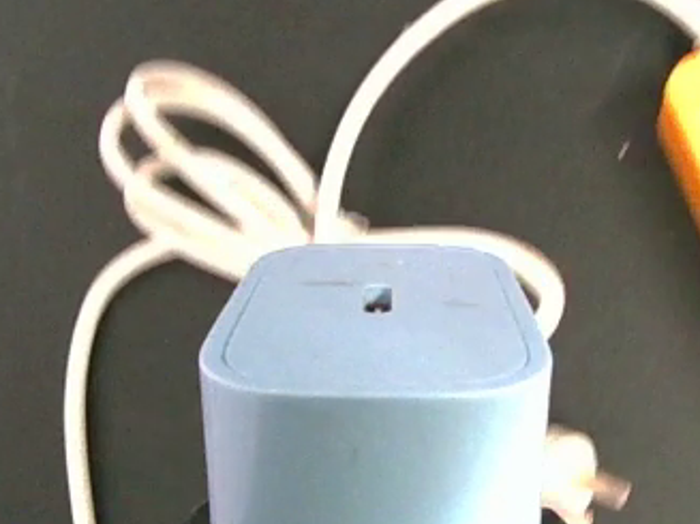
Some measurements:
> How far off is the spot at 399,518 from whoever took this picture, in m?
0.068 metres.
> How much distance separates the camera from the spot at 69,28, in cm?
34.8 centimetres.
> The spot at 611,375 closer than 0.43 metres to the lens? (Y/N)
Y.
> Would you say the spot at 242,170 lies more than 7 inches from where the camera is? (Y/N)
Y.
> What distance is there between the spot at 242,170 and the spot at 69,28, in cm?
10.9 centimetres.
